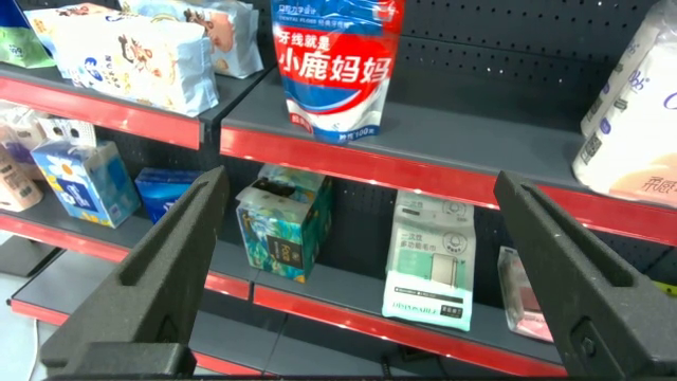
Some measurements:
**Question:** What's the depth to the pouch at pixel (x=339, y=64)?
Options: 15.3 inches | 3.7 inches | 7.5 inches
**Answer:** 15.3 inches

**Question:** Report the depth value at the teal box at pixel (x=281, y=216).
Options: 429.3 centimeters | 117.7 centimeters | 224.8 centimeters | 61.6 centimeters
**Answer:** 61.6 centimeters

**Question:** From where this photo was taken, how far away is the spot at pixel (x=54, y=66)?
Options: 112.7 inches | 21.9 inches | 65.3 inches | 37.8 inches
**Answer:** 21.9 inches

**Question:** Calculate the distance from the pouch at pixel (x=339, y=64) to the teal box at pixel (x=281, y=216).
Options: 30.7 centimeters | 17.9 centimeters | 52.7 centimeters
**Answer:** 30.7 centimeters

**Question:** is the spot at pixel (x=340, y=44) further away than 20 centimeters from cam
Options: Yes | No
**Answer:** Yes

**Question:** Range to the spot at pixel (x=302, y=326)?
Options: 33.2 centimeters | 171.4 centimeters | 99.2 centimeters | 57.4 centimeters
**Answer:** 99.2 centimeters

